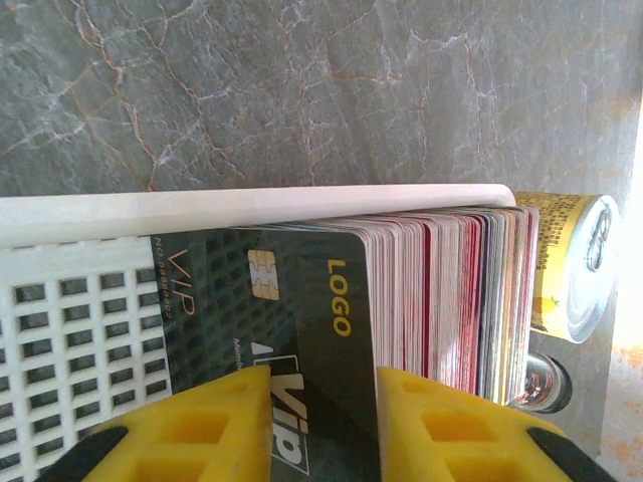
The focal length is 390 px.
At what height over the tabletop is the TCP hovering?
I'd estimate 5.9 cm.
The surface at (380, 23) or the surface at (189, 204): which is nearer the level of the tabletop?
It's the surface at (380, 23).
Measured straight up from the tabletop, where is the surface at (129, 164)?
It's 0.0 cm up.
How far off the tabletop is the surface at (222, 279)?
Its height is 3.7 cm.
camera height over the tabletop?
The camera is at 12.5 cm.
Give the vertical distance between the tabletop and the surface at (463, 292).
Its height is 6.4 cm.
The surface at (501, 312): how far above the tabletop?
Its height is 6.1 cm.
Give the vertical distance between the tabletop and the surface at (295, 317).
It's 5.6 cm up.
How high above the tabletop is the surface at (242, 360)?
Its height is 4.0 cm.
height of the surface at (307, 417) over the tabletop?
Its height is 5.9 cm.
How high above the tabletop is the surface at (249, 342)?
Its height is 4.3 cm.
